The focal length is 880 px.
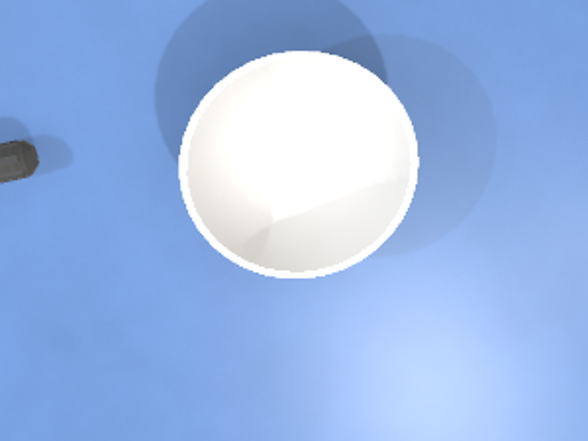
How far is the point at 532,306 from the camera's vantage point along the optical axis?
0.426 m

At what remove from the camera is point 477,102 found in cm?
38.5

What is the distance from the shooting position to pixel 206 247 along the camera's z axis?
401mm

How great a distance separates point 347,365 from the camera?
430 mm

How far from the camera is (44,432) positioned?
430 millimetres

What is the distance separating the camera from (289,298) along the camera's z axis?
16.30 inches

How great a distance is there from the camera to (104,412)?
0.429 m

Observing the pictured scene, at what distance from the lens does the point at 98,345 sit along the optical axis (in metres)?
0.415
